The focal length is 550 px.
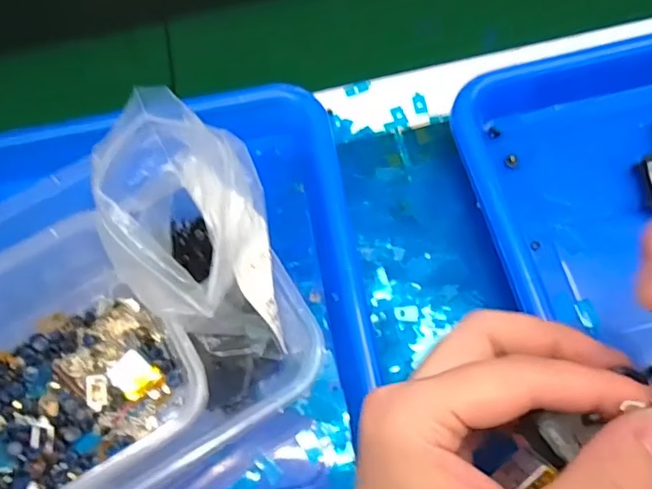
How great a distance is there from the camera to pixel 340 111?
34.5cm

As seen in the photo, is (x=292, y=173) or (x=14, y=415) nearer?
(x=14, y=415)

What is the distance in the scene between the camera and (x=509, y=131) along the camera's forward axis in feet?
1.046

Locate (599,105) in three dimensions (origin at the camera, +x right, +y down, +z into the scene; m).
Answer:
(0.163, -0.083, 0.327)

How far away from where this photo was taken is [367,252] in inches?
11.90

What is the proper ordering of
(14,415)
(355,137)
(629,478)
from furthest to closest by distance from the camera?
(355,137)
(14,415)
(629,478)

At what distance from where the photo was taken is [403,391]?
17.1cm

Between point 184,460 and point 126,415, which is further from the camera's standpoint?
point 126,415

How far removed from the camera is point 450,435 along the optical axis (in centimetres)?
16.2

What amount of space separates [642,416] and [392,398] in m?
0.071

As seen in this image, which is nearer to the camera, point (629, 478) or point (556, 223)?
point (629, 478)

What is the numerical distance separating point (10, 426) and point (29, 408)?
11mm

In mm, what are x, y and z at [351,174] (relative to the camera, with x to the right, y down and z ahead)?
(15, -42, 327)

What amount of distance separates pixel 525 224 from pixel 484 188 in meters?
0.034

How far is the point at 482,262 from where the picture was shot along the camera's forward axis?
29.4cm

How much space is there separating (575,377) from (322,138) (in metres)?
0.191

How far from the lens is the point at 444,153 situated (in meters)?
0.329

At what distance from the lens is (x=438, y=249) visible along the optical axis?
0.302m

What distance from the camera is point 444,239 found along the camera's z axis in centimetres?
30.4

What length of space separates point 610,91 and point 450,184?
112 mm

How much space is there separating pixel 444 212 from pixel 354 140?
72 mm

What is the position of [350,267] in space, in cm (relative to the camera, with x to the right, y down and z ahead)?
(1.2, 1.2, 27.8)

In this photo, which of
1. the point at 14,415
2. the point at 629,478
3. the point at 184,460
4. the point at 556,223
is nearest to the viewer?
the point at 629,478
